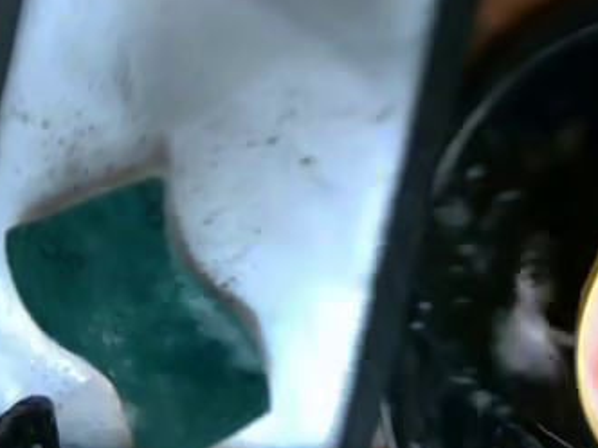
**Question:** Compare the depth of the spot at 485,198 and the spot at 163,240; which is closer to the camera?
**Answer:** The spot at 163,240

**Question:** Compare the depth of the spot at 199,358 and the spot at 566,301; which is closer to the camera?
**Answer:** The spot at 199,358

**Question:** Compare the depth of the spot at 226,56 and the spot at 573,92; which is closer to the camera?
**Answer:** The spot at 226,56

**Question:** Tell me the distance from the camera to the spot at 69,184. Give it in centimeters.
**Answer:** 24.0 centimetres

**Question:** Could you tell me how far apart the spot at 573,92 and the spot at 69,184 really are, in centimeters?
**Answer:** 25.0 centimetres

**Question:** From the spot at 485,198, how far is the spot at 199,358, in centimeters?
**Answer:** 16.2 centimetres

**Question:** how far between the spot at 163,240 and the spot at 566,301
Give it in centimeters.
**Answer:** 21.6 centimetres

